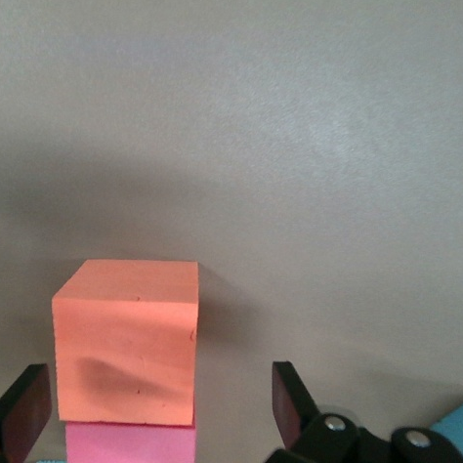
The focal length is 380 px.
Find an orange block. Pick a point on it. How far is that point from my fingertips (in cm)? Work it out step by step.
Where the fingertips would meet: pixel (162, 367), depth ≈ 16.4 cm
Orange block: pixel (124, 315), depth ≈ 15.4 cm
Ahead = object depth − fingertip depth = 15.4 − 16.4 = -1.0 cm
Right of the fingertips ≈ -1.5 cm
Down from the fingertips ≈ -2.5 cm
Distance = √(ahead² + right² + down²) = √((-1.0)² + (-1.5)² + (-2.5)²) = 3.1 cm
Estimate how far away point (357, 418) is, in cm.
22.9
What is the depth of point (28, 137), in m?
0.20
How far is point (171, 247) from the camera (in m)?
0.21
